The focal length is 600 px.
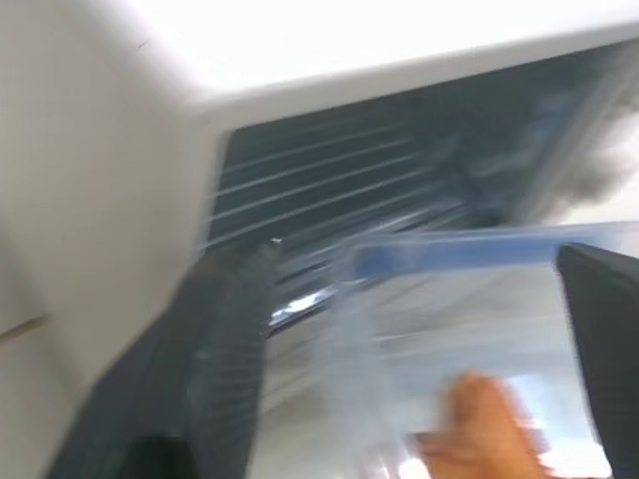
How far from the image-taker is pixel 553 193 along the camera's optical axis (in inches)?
13.82

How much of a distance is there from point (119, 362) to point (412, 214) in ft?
0.906

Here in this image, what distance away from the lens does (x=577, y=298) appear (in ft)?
0.301

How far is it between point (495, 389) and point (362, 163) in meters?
0.149

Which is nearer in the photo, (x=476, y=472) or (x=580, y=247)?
(x=580, y=247)

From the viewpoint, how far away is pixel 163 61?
4.57 inches

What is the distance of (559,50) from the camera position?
0.176m

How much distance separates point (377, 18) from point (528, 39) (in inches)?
1.91

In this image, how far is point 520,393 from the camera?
1.006 feet

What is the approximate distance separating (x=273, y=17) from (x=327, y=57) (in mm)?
16

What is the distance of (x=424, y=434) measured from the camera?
27.9 cm

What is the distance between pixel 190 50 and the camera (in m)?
0.117

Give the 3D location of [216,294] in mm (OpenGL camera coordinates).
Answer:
(-13, -7, -78)

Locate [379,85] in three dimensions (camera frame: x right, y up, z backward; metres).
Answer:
(0.014, 0.036, -0.136)

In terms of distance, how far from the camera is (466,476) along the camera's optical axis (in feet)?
0.856

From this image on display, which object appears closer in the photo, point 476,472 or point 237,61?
point 237,61

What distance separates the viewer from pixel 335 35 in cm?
13.4

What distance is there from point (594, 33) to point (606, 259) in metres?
0.128

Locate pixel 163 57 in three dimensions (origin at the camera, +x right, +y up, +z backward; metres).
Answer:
(-0.030, 0.035, -0.116)

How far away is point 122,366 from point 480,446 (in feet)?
0.776
